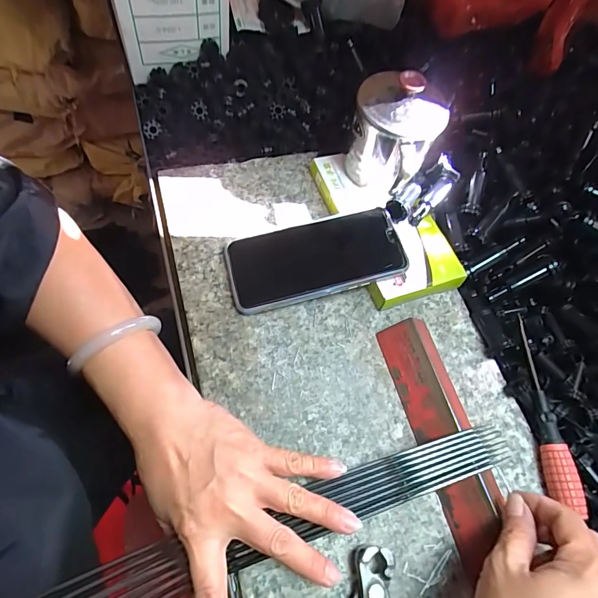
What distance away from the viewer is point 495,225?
0.396 metres

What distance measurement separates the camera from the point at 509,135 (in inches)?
17.71

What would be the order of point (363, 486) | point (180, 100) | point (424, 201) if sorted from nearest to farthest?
1. point (363, 486)
2. point (424, 201)
3. point (180, 100)

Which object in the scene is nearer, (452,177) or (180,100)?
(452,177)

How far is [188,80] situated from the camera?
46.3cm

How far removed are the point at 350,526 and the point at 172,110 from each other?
44.7 centimetres

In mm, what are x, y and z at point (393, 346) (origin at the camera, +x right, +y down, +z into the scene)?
(82, 41, 342)

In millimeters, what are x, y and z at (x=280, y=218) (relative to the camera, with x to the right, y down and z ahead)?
(-19, -83, 406)

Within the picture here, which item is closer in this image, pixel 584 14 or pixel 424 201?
pixel 424 201

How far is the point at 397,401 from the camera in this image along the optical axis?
33.3cm

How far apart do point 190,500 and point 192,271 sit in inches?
7.54

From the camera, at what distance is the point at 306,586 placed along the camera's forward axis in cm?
26.6

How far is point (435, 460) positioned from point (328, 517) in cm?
8.9

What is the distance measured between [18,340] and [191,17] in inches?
15.41

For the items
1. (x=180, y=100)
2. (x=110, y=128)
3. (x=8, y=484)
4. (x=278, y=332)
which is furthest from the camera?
(x=110, y=128)

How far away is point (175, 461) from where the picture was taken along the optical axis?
0.261m

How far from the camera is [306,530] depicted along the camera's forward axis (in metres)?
0.272

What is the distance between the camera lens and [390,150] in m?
0.369

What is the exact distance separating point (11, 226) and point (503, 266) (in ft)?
1.331

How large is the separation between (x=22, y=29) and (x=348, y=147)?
824 mm

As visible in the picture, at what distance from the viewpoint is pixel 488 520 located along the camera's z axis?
28.1cm

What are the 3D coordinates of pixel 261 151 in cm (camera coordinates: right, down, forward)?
(-4.3, -17.1, 46.0)

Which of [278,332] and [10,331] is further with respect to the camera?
[10,331]
